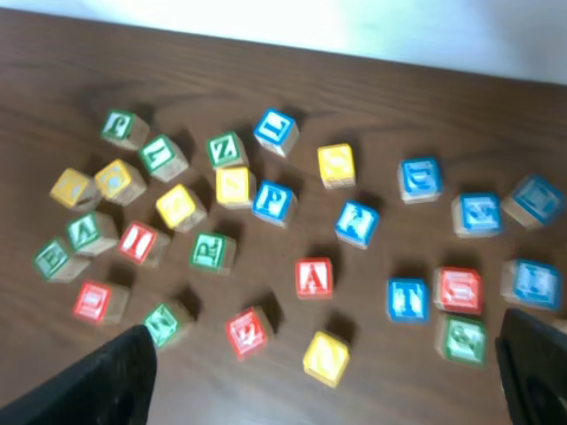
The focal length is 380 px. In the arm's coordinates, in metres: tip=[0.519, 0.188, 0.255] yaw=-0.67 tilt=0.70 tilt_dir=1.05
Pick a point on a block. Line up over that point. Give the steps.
Block: at (326, 355)
Spot straight below the gripper: (352, 325)
Offset right in the image: about -0.021 m
Offset up in the image: about -0.023 m
Image right, in the arm's axes = (cos(yaw), sin(yaw)) = (cos(-0.67), sin(-0.67)) = (0.784, -0.621)
Image up, in the arm's axes = (-sin(yaw), cos(yaw)) = (0.621, 0.784)
Move = offset right * image right + offset up * image up = -0.021 * (0.784, -0.621) + (-0.023) * (0.621, 0.784) = (-0.031, -0.005) m
Target = tip + move = (0.519, 0.188) + (-0.031, -0.005) = (0.488, 0.183) m
Distance to move = sqrt((-0.031)^2 + (-0.005)^2) = 0.031 m
Lined up already (within 0.02 m)? 0.031 >= 0.02, so no
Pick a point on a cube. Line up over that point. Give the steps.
Cube: at (534, 204)
Spot straight below the gripper: (352, 325)
Offset right in the image: about 0.152 m
Offset up in the image: about 0.098 m
Image right, in the arm's axes = (cos(yaw), sin(yaw)) = (cos(-0.67), sin(-0.67)) = (0.784, -0.621)
Image up, in the arm's axes = (-sin(yaw), cos(yaw)) = (0.621, 0.784)
Move = offset right * image right + offset up * image up = 0.152 * (0.784, -0.621) + 0.098 * (0.621, 0.784) = (0.180, -0.018) m
Target = tip + move = (0.519, 0.188) + (0.180, -0.018) = (0.699, 0.170) m
Distance to move = sqrt(0.180^2 + (-0.018)^2) = 0.181 m
Lined up already (within 0.02 m)? 0.181 >= 0.02, so no
